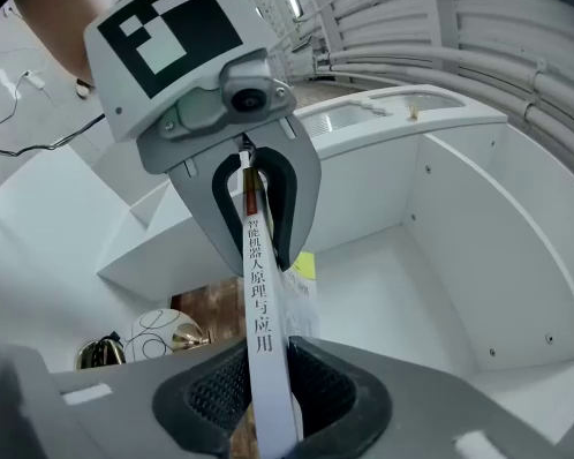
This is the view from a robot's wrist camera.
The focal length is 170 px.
Which is at a greater distance from the camera, the book near (258, 318) or point (134, 269)?
Answer:
point (134, 269)
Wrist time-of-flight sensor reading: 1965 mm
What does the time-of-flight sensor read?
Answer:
1965 mm
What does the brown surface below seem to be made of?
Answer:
It seems to be made of wood.
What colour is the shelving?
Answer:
The shelving is white.
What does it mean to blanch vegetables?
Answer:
Boil briefly, then cool in ice water
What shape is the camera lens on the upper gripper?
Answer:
Round
